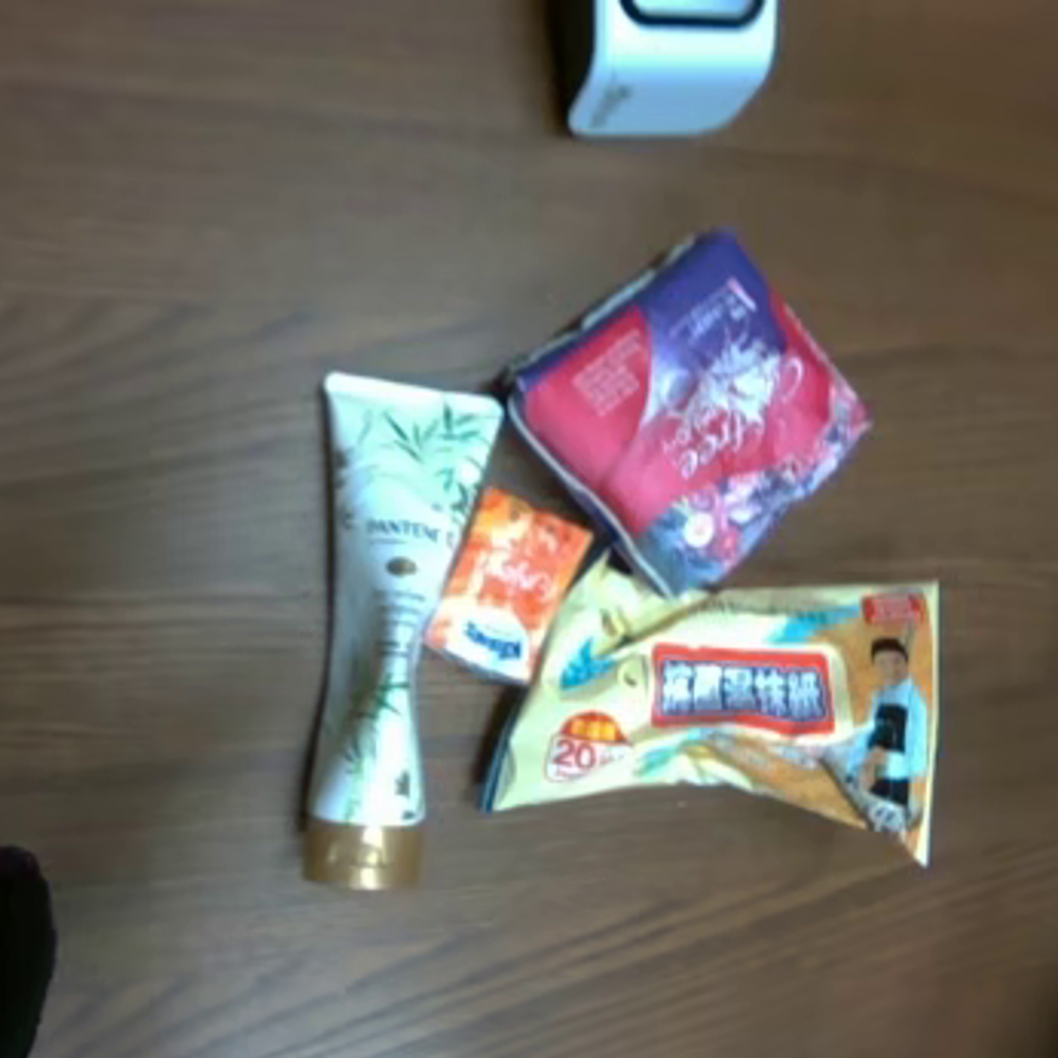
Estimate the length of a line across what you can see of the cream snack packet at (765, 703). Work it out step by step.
True span: about 18.7 cm
Opposite edges: (539, 675), (936, 725)
Span in the image = sqrt((936 - 539)^2 + (725 - 675)^2) = 400 px
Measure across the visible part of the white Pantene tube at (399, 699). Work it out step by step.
True span: about 21.0 cm
Opposite edges: (392, 886), (413, 385)
Span in the image = sqrt((413 - 392)^2 + (886 - 385)^2) = 501 px
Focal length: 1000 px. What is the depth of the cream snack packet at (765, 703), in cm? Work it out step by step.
Depth = focal length * true span / span in the image = 1000 * 18.7 / 400 = 46.8 cm
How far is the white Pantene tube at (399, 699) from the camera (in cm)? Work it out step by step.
Depth = focal length * true span / span in the image = 1000 * 21.0 / 501 = 41.9 cm
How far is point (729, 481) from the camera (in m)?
0.42
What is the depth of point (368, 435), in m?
0.42
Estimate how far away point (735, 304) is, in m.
0.44
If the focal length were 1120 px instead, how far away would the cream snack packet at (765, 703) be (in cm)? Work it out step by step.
Depth = focal length * true span / span in the image = 1120 * 18.7 / 400 = 52.4 cm
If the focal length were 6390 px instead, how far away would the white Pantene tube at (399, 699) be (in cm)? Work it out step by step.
Depth = focal length * true span / span in the image = 6390 * 21.0 / 501 = 267.8 cm
